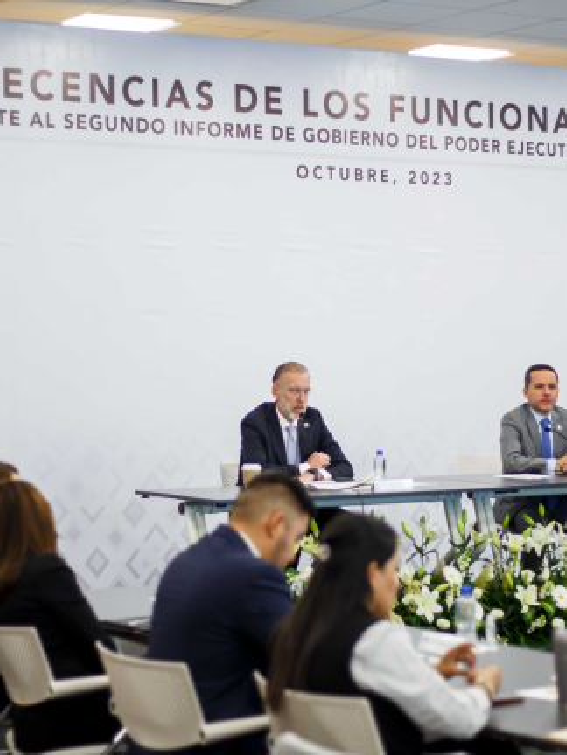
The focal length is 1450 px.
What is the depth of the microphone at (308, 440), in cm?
739.8
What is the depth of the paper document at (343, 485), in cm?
690.6
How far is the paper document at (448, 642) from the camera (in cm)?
359.9
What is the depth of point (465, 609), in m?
3.770
